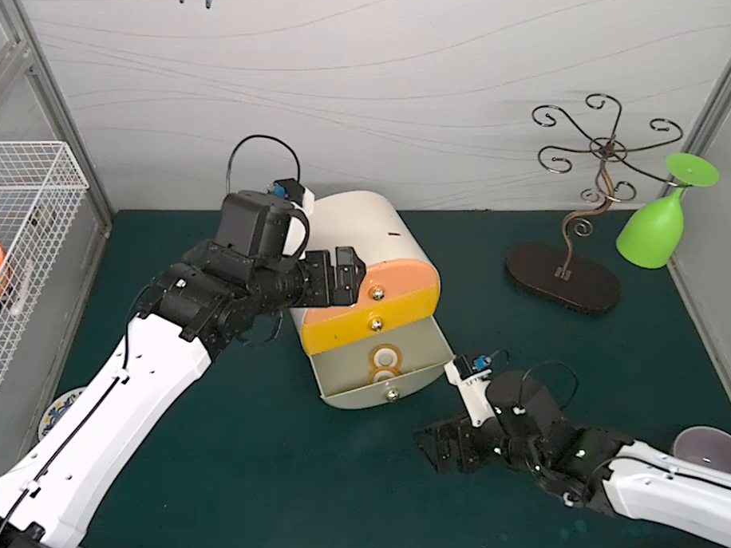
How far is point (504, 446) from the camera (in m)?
0.710
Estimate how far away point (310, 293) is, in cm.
66.1
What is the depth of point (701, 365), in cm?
102.6
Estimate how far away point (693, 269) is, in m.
1.201
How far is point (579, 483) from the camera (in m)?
0.613
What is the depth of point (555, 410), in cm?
66.0
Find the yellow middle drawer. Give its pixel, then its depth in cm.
(324, 333), 89.6 cm
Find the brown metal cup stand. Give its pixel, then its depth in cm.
(566, 277), 111.4 cm
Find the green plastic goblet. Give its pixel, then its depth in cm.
(650, 239), 88.8 cm
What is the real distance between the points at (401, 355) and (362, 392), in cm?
13.3
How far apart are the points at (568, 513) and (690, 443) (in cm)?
36.2
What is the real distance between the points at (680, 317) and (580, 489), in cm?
62.2
